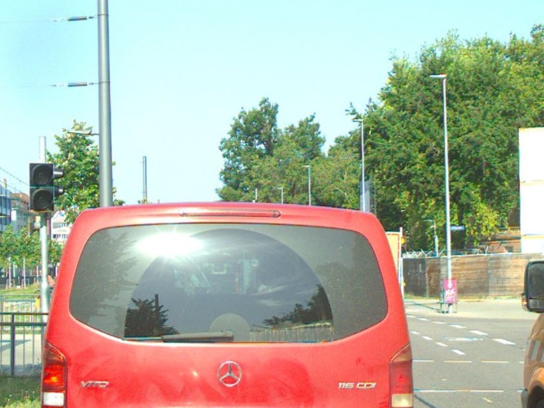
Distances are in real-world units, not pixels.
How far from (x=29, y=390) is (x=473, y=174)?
208 feet

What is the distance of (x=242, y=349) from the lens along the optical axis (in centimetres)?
495

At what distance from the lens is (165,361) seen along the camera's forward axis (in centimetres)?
490

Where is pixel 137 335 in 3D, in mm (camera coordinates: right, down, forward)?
(-613, 572, 4901)

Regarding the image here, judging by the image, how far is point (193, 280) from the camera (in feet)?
16.0

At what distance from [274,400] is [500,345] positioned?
1929 centimetres

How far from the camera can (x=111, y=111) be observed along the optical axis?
25946mm

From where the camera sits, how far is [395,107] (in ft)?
265

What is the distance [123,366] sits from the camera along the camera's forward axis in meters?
4.92

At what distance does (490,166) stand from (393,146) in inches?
257

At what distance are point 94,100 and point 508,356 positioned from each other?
11019 millimetres

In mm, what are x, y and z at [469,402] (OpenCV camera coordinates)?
(2456, 2359, 13432)

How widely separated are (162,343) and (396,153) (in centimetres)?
7011

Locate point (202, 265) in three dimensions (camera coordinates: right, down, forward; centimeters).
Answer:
(-32, 27, 496)

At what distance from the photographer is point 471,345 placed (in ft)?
77.8

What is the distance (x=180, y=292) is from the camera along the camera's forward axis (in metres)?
4.95

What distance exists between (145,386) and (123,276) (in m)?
0.49

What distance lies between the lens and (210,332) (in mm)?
5024
